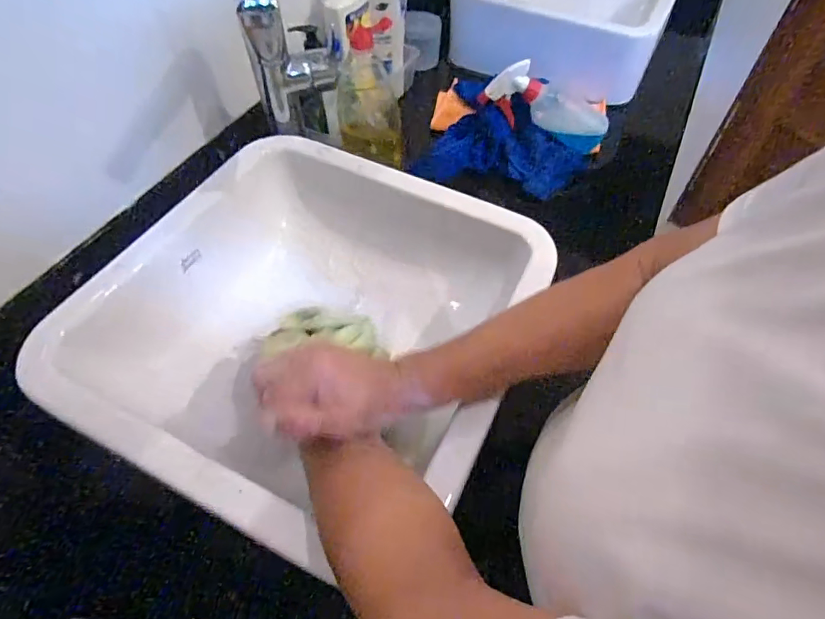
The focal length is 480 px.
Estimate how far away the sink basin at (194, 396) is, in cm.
50.7
